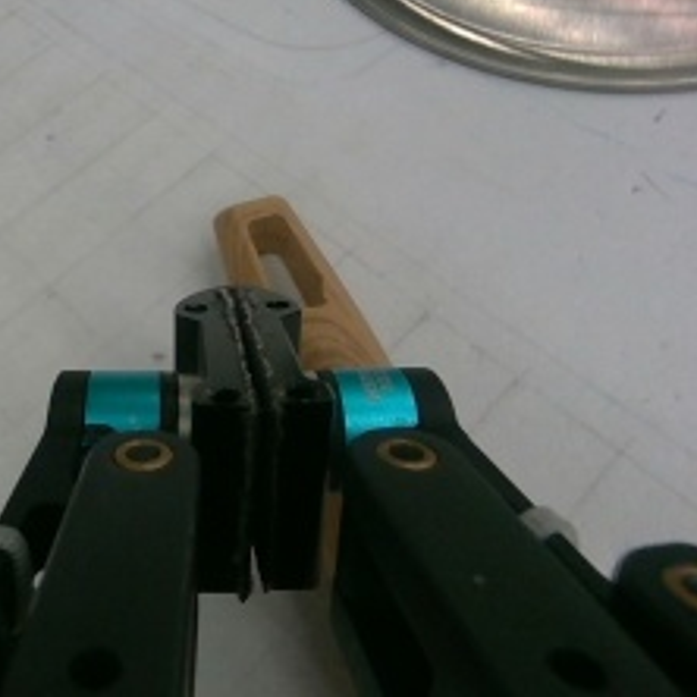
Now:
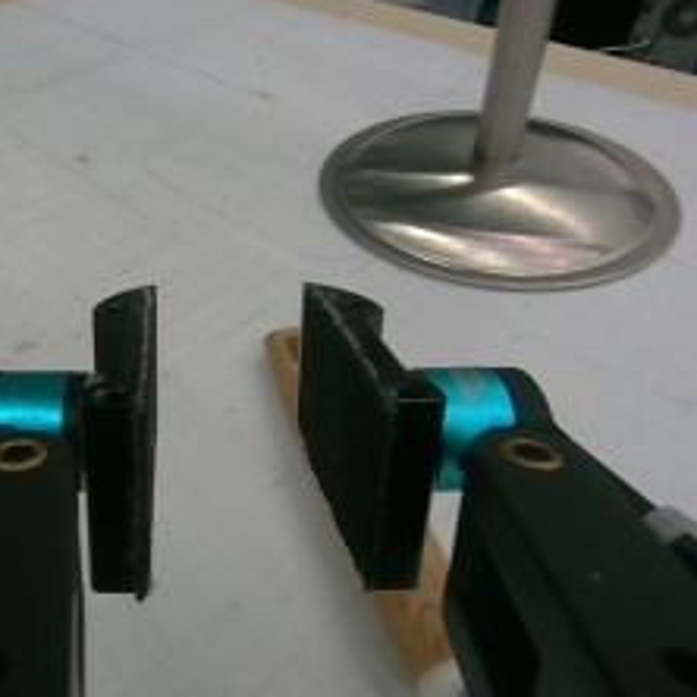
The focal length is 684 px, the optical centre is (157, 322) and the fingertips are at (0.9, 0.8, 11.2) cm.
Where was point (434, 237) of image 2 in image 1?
out of view
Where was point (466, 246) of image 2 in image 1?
[556, 12]
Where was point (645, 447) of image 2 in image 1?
out of view
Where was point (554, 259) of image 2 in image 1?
out of view
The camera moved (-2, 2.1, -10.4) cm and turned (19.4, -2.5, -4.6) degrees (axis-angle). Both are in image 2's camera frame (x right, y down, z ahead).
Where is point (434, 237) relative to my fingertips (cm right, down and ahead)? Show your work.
Same point in image 1: out of view, so can't triangulate
Depth by eye ≈ 27.2 cm
Right of the camera = (x - centre x) · depth / focal length = (434 - 157) · 27.2 / 684 = 11.0 cm
Down from the camera = (y - centre y) · depth / focal length = (237 - 322) · 27.2 / 684 = -3.4 cm
From the fingertips = (right, down, depth) - fingertips = (11.0, -3.4, 27.2) - (0.9, 0.8, 11.2) = (10.1, -4.2, 16.0) cm
Is that point where the fingertips would close? no
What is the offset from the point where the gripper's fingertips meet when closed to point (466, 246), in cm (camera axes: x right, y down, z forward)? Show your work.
Same point in image 1: (556, 12)
Lens distortion: small
With the camera's turn undone = (556, 12) rotated by (-19.4, 2.5, 4.6) degrees = (576, 289)
Parallax in x = 576 - 466 = 110 px
Pixels from centre = 576 - 157 = 419 px
Depth = (focal length · move right - pixels from centre · move ahead) / parallax = (684 · (-2) - 419 · (-10.4)) / 110 = (-1368 - (-4357.6)) / 110 = 2989.6 / 110 = 27.2 cm
Right of the camera = (x - centre x) · depth / focal length = (466 - 157) · 27.2 / 684 = 12.3 cm
Down from the camera = (y - centre y) · depth / focal length = (246 - 322) · 27.2 / 684 = -3.0 cm
From the fingertips = (right, down, depth) - fingertips = (12.3, -3.0, 27.2) - (0.9, 0.8, 11.2) = (11.4, -3.8, 16.0) cm
Is that point where the fingertips would close? no
